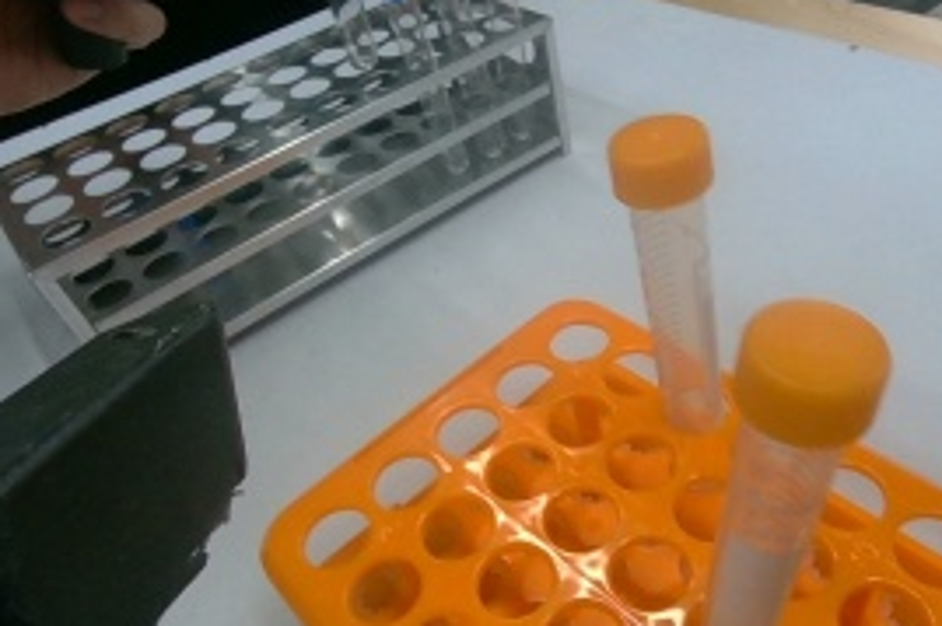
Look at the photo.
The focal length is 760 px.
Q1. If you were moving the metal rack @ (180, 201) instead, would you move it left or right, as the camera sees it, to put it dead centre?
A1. right

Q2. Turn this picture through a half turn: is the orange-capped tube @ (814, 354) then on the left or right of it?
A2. left

